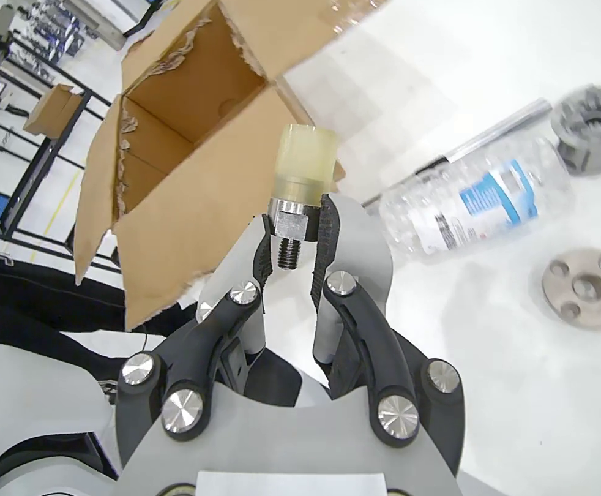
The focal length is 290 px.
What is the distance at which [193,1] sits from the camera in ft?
1.38

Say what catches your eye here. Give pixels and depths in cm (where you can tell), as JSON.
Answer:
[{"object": "box", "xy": [182, 100], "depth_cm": 50.3}, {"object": "clear plastic bottle", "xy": [476, 197]}, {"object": "thin metal rod", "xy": [499, 129]}, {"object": "threaded stud", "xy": [298, 177]}]

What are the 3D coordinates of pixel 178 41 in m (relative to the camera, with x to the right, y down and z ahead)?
(-0.197, -0.321, 0.419)

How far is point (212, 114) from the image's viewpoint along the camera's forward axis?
543mm

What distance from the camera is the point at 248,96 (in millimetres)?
532

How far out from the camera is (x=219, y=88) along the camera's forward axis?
0.50 m

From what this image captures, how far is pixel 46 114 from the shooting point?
1178mm

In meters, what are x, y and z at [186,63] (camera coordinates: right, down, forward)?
(-0.194, -0.304, 0.450)

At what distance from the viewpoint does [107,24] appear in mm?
3557

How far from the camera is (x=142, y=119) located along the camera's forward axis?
48.2 centimetres

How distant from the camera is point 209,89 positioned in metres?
0.50
